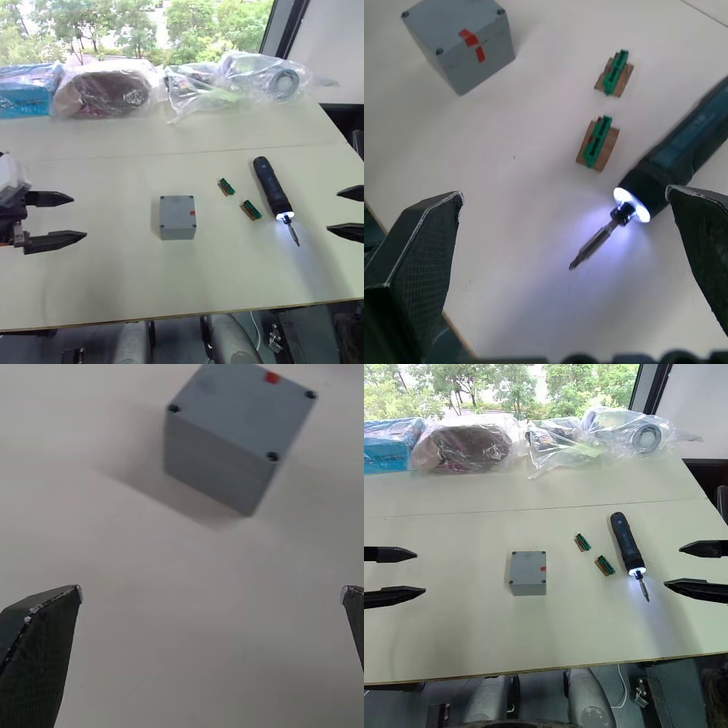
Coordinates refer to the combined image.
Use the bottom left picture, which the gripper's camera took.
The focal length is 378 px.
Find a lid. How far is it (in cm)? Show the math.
Pixel: (241, 402)
Edges: (189, 380), (298, 428)
Span in the image = √((298 - 189)² + (428 - 380)²) = 119 px
True span ≈ 7.6 cm
Depth = focal length · true span / span in the image = 378 · 7.6 / 119 = 24.1 cm
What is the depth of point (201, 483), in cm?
26.8
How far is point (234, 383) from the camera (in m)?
0.245
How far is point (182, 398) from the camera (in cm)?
23.2
